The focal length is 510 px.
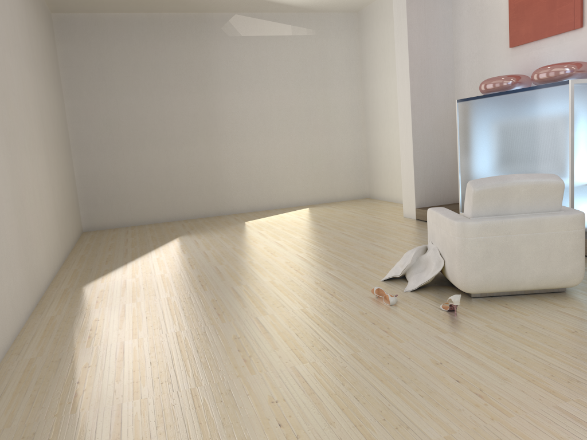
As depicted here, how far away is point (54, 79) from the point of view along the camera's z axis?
745 centimetres

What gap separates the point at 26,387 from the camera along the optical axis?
2.78 metres

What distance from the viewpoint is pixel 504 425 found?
2.06 meters

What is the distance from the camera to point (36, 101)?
5.73 m

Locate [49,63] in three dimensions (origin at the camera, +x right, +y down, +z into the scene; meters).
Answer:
(-3.44, -2.20, 7.18)

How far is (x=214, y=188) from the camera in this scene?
9.29 metres

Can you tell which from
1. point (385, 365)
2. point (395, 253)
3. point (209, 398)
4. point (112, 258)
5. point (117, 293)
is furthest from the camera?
point (112, 258)

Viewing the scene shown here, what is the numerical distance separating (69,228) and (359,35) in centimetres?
632

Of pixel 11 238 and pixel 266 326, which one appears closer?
pixel 266 326

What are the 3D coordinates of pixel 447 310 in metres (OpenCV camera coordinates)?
(1.04, 0.61, 3.42)

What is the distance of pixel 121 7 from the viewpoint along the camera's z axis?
8173 millimetres

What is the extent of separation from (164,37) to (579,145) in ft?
22.3

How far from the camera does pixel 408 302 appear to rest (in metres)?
3.68

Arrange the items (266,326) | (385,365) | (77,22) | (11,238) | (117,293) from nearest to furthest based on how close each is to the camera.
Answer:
(385,365)
(266,326)
(11,238)
(117,293)
(77,22)

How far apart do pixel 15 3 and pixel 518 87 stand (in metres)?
5.33

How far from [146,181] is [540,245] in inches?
274

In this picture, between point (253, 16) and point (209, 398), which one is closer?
point (209, 398)

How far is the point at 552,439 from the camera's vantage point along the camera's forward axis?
1.95 metres

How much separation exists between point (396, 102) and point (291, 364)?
6.78 meters

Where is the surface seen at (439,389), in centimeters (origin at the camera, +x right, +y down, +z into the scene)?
(69, 80, 240)

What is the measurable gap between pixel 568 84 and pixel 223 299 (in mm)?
3543

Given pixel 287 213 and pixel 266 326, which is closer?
pixel 266 326

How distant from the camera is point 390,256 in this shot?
5.13 meters
